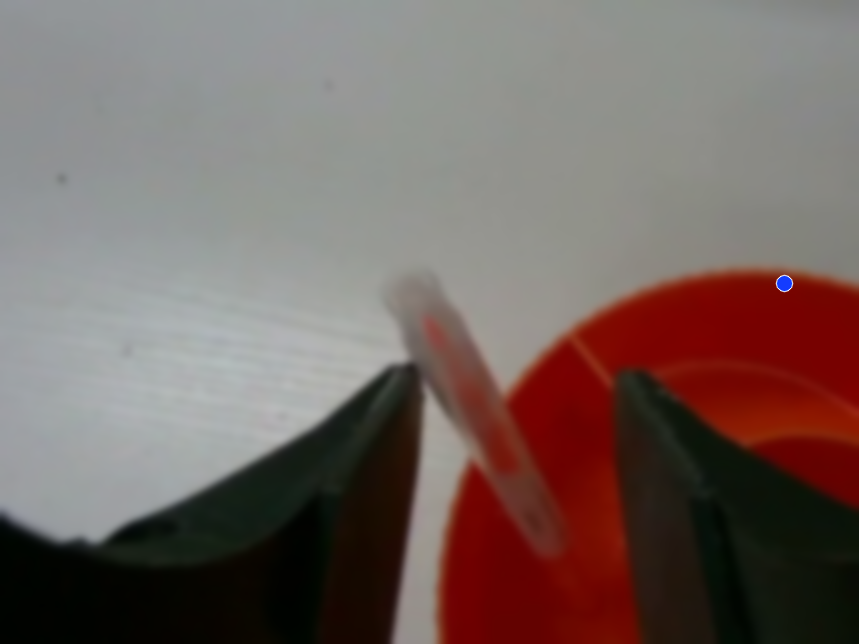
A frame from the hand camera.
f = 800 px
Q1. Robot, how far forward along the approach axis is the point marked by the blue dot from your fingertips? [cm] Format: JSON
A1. {"result_cm": 4.7}

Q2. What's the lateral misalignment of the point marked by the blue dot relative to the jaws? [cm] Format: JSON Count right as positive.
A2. {"right_cm": 6.7}

